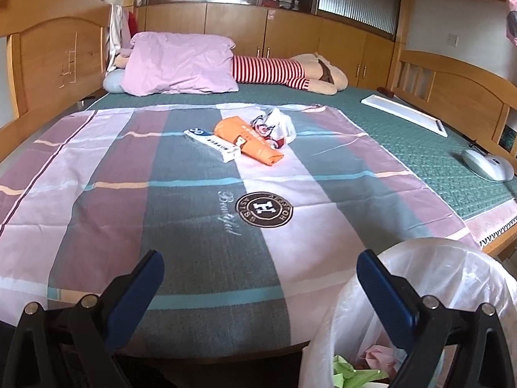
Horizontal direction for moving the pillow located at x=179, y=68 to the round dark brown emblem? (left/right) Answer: Right
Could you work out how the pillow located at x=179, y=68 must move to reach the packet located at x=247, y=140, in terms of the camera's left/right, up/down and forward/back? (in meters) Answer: Right: 0.304 m, down: 0.395 m, back: 0.403 m
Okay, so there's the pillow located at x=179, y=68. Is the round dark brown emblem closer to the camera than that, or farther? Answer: Closer
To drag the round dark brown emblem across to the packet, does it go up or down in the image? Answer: Up
